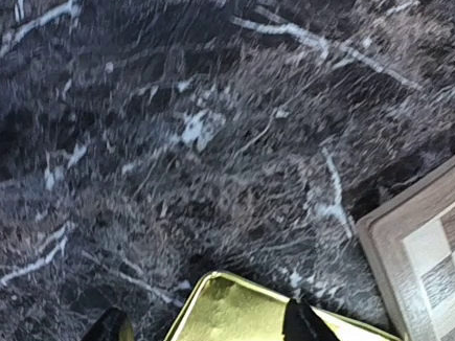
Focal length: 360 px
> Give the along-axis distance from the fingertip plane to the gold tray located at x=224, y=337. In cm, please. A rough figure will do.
9 centimetres from the fingertips.
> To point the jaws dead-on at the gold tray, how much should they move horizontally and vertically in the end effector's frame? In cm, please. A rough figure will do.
Translate 1 centimetre right and 14 centimetres down.
